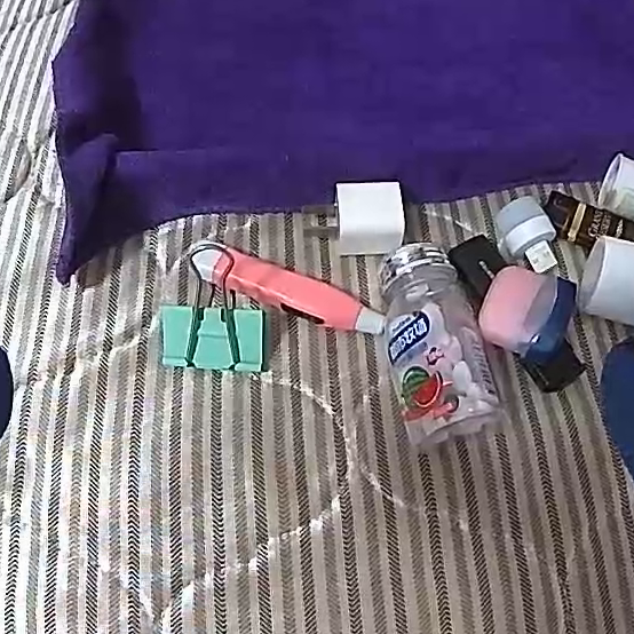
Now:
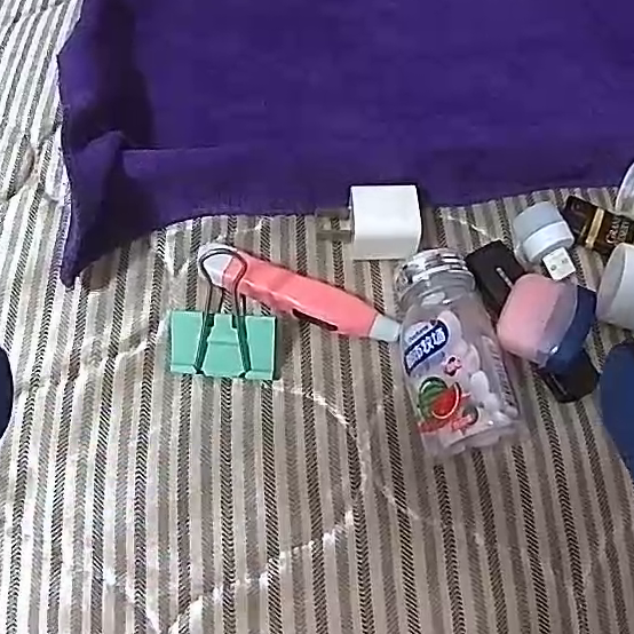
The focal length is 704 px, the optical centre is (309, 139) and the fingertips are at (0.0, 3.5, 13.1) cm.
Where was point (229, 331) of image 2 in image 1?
[218, 324]
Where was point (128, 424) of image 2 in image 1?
[122, 415]
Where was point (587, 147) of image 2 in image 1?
[572, 144]
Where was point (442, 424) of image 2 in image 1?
[424, 412]
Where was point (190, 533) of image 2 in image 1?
[182, 520]
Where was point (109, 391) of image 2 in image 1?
[103, 385]
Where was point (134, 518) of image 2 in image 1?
[127, 507]
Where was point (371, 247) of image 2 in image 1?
[356, 243]
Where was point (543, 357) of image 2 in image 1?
[523, 347]
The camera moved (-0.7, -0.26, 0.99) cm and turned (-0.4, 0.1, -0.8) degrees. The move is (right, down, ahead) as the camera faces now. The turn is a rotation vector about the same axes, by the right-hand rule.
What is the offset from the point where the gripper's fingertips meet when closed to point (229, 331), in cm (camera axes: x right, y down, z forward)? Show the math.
Match in image 1: (218, 324)
Lens distortion: small
Corrected for the turn = (218, 324) rotated by (0.4, -0.1, 0.8) degrees = (214, 318)
Shift in x = 214 - 229 = -15 px
Pixels from centre = 214 - 309 = -95 px
Depth = (focal length · move right - pixels from centre · move ahead) / shift = (704 · (-0.7) - (-95) · 0.99) / (-15) = (-492.8 - (-94.05)) / (-15) = -398.75 / (-15) = 26.6 cm
Right of the camera ≈ -3.1 cm
Down from the camera ≈ 7.5 cm
Offset = (right, down, depth) - fingertips = (-3.1, 7.5, 26.6) - (0.0, 3.5, 13.1) = (-3.1, 4.0, 13.5) cm
Would the fingertips close on that exact spot? no
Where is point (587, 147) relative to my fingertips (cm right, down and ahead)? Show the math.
Match in image 1: (572, 144)
Lens distortion: too large to triangulate
Estimated depth ≈ 31.2 cm
Right of the camera ≈ 13.1 cm
Down from the camera ≈ 0.3 cm
Offset = (right, down, depth) - fingertips = (13.1, 0.3, 31.2) - (0.0, 3.5, 13.1) = (13.1, -3.2, 18.1) cm
Would the fingertips close on that exact spot? no
